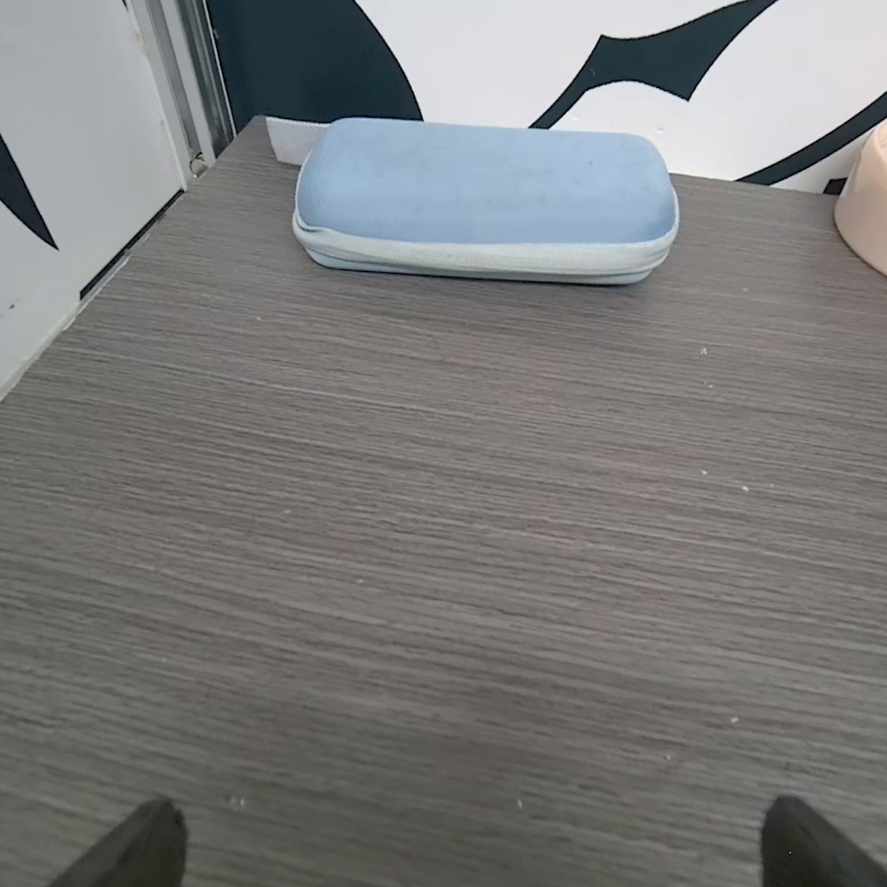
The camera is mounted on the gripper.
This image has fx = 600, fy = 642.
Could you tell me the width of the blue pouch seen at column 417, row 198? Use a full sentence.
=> For the blue pouch seen at column 417, row 198, the width is 7.5 centimetres.
